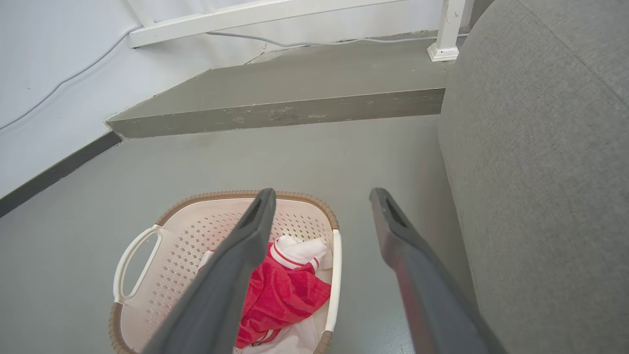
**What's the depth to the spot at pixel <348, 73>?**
65.8 centimetres

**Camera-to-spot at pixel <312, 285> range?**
33.2 centimetres

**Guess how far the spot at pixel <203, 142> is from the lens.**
70.0 centimetres

